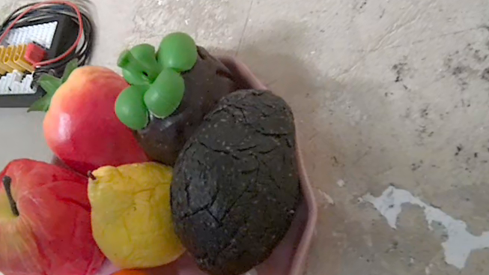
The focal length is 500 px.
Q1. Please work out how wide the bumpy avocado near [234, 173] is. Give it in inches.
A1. 2.2 in

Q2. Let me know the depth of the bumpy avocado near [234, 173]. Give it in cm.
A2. 20.8 cm

